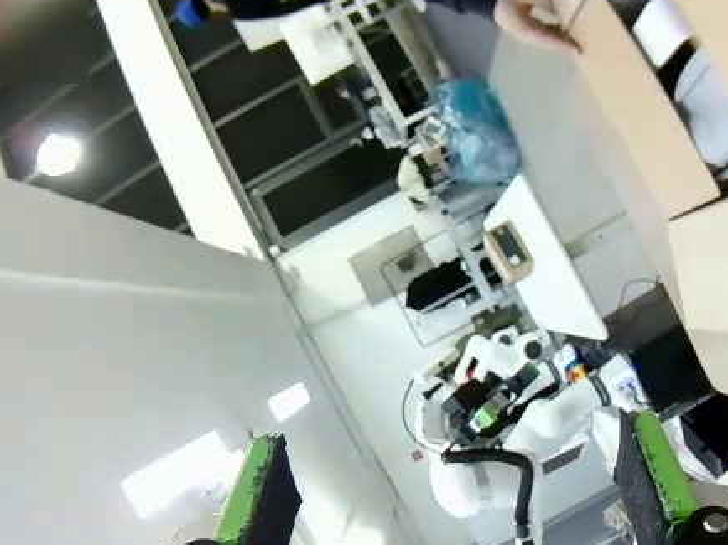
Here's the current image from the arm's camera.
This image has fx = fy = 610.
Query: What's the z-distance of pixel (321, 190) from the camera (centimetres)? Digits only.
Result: 579.1
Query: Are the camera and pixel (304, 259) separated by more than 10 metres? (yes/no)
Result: No
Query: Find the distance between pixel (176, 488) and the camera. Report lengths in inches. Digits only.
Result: 96.8
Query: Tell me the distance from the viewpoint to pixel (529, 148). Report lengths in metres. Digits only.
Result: 4.085
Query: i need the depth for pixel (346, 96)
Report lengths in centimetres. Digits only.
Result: 543.3
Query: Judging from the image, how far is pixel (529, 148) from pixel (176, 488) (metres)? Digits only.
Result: 3.109
